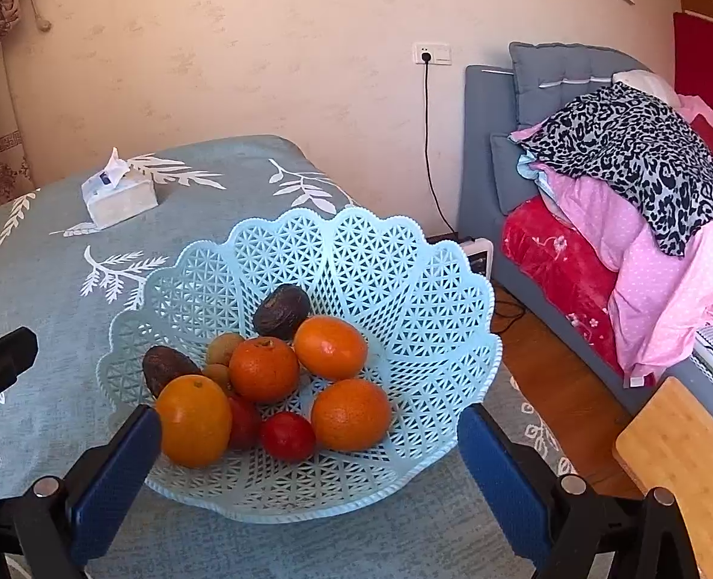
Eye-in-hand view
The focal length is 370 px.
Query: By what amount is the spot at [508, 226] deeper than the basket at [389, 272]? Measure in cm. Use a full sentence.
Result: In this image, the spot at [508, 226] is behind the basket at [389, 272] by roughly 111.3cm.
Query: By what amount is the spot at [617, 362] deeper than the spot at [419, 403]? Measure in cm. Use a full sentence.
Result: In this image, the spot at [617, 362] is behind the spot at [419, 403] by roughly 76.6cm.
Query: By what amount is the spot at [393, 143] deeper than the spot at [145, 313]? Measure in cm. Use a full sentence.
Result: In this image, the spot at [393, 143] is behind the spot at [145, 313] by roughly 119.3cm.
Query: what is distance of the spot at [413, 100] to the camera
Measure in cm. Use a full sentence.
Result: The camera sees the spot at [413, 100] at a depth of 133.1cm.
